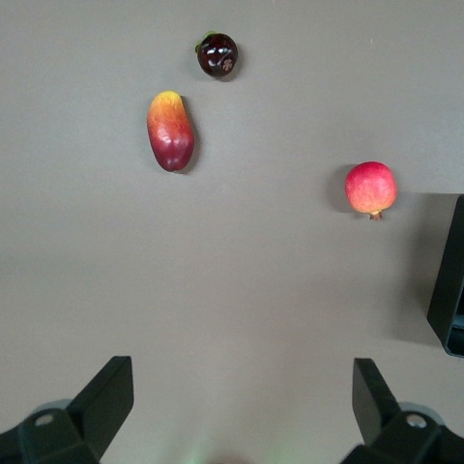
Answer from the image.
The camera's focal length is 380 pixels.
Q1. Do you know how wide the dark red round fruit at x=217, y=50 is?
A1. 6.0 centimetres.

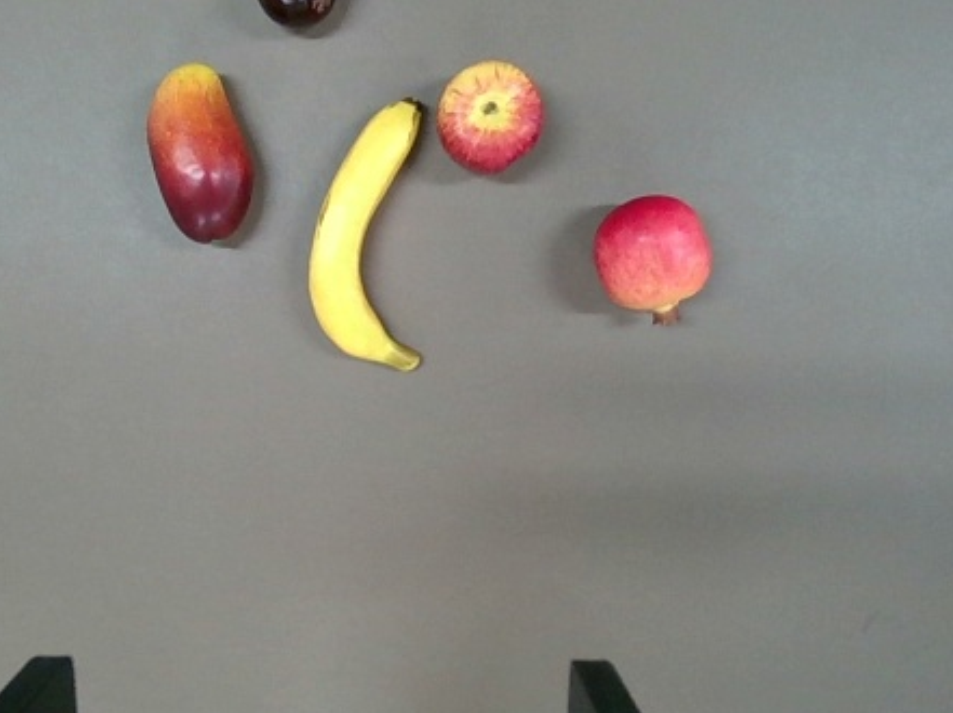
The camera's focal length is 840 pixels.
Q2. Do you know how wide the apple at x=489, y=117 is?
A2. 6.9 centimetres.

